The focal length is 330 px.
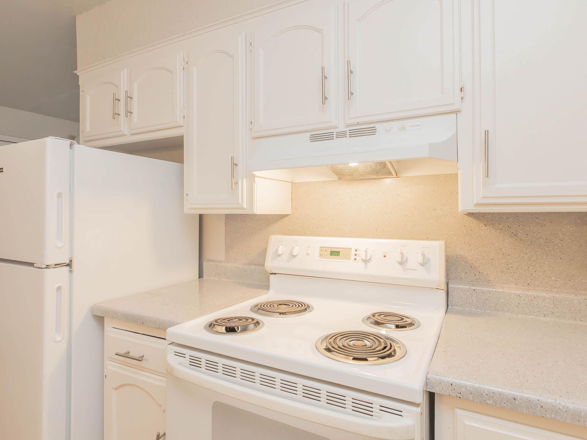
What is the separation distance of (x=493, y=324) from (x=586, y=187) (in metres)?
0.54

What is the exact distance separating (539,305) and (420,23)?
45.3 inches

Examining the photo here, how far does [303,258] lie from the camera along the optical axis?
5.16ft

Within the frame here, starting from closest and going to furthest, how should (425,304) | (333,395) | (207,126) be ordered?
(333,395)
(425,304)
(207,126)

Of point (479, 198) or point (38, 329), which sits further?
point (38, 329)

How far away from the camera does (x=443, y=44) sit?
1143mm

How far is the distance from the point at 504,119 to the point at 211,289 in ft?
4.91

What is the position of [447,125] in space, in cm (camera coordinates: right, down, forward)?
(54, -33, 115)

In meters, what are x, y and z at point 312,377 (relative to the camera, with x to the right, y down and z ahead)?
(0.05, 0.43, 0.89)

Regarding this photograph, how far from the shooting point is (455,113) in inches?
44.9

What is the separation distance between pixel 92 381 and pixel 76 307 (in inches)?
14.1

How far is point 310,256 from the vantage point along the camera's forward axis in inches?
61.4

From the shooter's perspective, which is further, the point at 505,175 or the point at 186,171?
the point at 186,171

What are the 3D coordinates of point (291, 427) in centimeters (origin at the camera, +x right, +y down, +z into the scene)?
(-1, 57, 91)

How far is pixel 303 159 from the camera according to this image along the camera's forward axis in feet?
4.22

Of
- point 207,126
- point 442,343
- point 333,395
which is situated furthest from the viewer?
point 207,126

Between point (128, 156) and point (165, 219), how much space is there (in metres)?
0.38

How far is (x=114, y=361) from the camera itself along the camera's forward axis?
147cm

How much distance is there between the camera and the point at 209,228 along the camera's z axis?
6.94ft

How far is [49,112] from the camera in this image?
13.3 feet

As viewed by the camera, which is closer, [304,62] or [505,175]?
[505,175]

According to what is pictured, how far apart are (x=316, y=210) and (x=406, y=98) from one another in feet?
2.44

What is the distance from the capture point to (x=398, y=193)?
154 cm
